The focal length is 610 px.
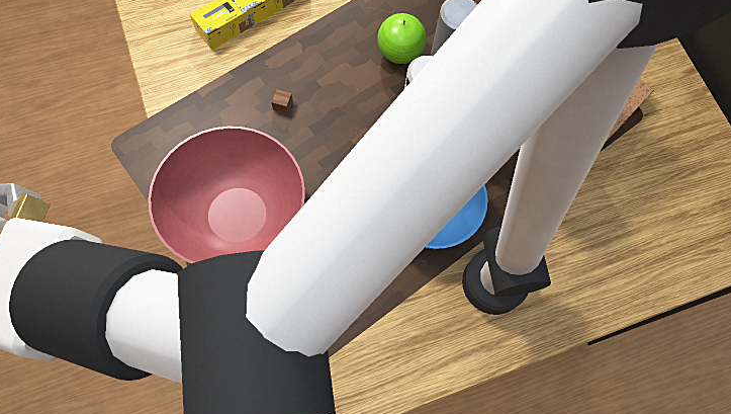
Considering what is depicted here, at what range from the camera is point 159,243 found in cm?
168.7

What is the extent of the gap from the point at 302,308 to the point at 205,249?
1.855 ft

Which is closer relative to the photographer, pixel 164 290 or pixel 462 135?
pixel 462 135

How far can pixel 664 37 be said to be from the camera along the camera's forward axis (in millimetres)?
226

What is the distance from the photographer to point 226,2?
883 mm

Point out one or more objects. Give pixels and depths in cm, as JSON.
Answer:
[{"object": "cube", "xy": [282, 101], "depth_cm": 84.6}, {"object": "bowl", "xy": [224, 193], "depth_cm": 81.5}, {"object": "box", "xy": [248, 5], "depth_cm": 88.3}]

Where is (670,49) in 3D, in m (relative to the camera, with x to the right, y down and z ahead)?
(0.473, -0.244, 0.926)

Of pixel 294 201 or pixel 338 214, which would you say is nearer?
pixel 338 214

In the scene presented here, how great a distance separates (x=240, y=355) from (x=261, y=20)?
0.765 meters

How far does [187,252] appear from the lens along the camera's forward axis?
29.40 inches

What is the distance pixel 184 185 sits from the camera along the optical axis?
0.792 metres

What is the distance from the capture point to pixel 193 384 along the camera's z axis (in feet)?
0.797

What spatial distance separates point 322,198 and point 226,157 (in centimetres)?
59.7

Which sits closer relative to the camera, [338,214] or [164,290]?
[338,214]

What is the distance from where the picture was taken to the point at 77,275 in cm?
29.7

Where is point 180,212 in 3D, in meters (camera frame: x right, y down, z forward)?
(-0.236, 0.007, 0.784)

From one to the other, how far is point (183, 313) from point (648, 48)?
0.742 ft

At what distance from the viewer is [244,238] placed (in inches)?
31.26
